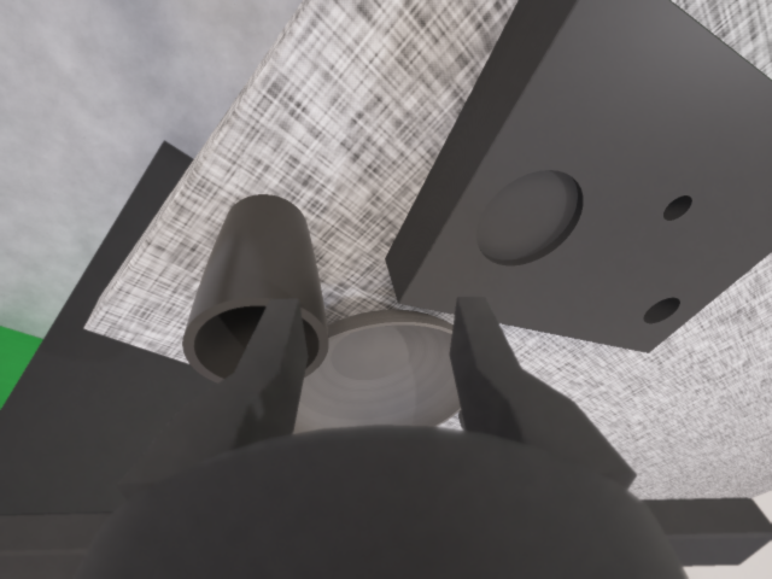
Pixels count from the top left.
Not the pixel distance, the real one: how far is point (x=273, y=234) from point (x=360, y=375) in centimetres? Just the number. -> 15.8
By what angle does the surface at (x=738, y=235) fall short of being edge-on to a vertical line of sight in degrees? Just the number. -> 90
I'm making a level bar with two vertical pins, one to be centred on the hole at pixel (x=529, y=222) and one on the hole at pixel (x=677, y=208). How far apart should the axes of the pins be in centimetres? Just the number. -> 7.5
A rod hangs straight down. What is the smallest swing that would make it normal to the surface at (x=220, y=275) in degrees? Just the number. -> 88
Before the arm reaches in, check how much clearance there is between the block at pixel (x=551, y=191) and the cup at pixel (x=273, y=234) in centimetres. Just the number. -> 4.2
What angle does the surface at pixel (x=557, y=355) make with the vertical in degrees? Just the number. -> 90
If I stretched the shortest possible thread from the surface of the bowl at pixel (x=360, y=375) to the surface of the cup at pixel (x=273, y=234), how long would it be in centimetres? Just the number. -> 2.9
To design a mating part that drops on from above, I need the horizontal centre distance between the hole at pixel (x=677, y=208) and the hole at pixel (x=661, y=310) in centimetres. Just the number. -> 8.1
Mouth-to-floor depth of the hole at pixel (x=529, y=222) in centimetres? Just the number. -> 0.5
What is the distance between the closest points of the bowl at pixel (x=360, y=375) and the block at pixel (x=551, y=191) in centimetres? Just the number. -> 1.1
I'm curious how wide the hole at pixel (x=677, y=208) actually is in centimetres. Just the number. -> 1.4
